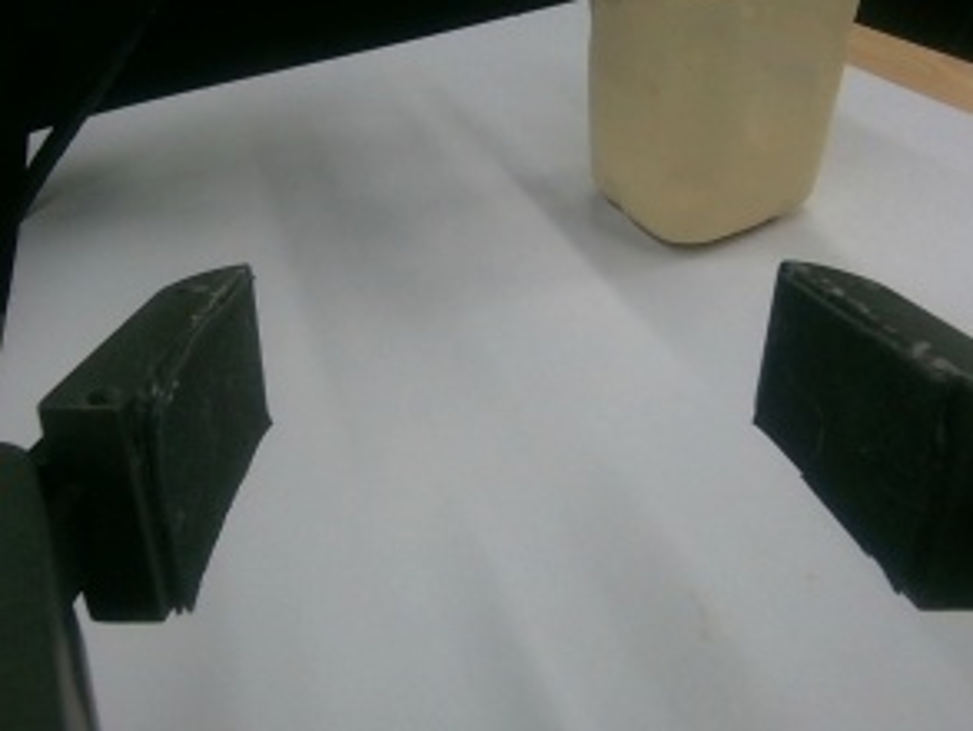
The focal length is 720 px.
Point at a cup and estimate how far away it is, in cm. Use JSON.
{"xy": [718, 38], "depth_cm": 25.3}
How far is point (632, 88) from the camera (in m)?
0.292
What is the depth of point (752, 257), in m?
0.312
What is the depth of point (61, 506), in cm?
6.9
